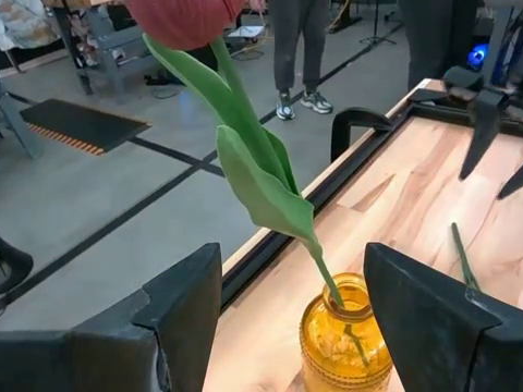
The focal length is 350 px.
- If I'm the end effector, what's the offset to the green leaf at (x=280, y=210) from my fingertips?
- Left by 0.2 cm, then up by 0.4 cm, then forward by 3.2 cm.
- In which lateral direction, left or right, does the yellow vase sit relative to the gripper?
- Right.
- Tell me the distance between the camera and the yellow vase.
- About 21.5 cm.
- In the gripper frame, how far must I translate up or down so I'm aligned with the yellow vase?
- Down by 11.4 cm.
